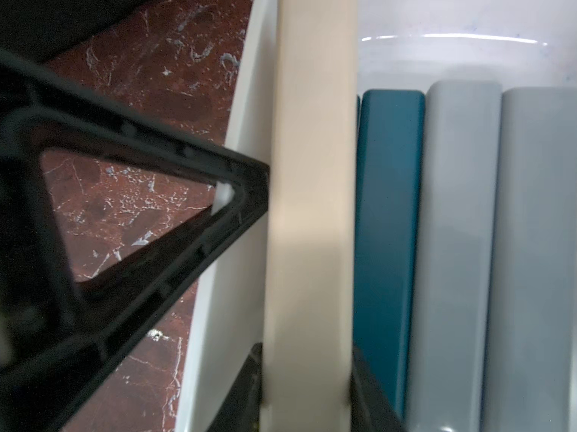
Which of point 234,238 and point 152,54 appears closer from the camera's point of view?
point 234,238

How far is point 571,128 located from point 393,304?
0.091 meters

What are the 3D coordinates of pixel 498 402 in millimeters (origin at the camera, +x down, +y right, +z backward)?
(64, 78, -91)

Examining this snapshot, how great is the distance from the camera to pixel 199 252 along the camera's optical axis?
0.246ft

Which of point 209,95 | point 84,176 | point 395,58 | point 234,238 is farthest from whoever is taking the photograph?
point 84,176

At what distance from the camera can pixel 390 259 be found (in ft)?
0.342

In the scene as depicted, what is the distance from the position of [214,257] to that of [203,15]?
18.2cm

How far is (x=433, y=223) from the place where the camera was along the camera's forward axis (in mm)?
99

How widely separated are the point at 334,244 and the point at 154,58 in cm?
19.7

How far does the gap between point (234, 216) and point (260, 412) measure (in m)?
0.055

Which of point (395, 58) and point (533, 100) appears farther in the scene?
point (395, 58)

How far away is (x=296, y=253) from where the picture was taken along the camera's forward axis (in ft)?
0.248

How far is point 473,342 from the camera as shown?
0.093 meters

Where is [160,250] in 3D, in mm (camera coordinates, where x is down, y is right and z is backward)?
(9, -37, -76)

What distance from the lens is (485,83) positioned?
97mm

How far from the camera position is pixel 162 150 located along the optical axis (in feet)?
0.218

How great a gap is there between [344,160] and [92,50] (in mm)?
237

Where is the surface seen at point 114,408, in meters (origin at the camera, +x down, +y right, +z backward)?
(0.117, -0.113, -0.175)

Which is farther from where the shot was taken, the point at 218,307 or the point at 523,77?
the point at 523,77

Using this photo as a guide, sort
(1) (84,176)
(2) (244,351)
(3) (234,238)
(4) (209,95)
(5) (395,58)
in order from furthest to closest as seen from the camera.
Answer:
(1) (84,176)
(4) (209,95)
(5) (395,58)
(2) (244,351)
(3) (234,238)

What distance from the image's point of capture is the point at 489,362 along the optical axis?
93 mm

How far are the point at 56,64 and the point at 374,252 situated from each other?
0.912 feet

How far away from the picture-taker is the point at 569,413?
86 mm
